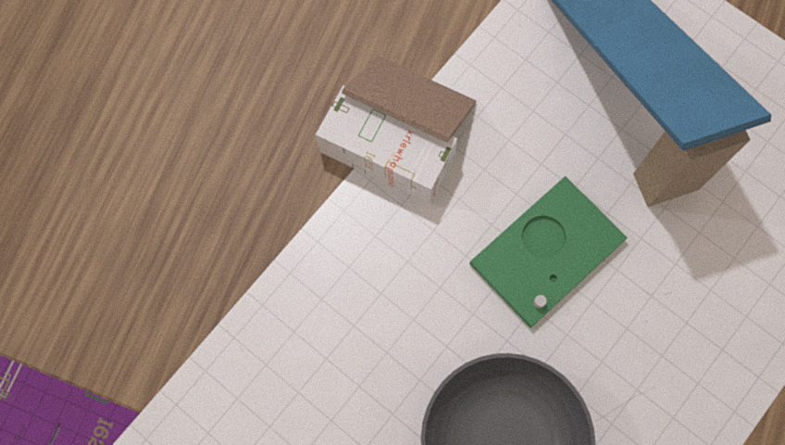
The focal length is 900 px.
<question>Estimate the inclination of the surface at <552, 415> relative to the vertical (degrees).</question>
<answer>55</answer>
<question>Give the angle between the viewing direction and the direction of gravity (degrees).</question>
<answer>16</answer>
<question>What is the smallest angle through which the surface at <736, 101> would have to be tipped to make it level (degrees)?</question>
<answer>32</answer>
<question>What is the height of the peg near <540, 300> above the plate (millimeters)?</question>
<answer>9</answer>
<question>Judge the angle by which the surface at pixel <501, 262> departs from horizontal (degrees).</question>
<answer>0</answer>
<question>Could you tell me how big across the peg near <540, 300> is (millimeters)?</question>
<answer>9</answer>
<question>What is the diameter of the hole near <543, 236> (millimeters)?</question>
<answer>35</answer>
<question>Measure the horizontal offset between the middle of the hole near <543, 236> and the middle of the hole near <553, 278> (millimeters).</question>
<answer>34</answer>
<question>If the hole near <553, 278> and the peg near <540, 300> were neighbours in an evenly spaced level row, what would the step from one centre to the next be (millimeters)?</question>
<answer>23</answer>
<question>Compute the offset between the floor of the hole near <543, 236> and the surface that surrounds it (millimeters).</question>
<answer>5</answer>
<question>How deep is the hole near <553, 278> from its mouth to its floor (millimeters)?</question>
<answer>4</answer>
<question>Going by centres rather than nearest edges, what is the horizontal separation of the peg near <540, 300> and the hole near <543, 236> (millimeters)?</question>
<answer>53</answer>
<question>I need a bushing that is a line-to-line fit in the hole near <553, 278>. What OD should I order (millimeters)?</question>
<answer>6</answer>
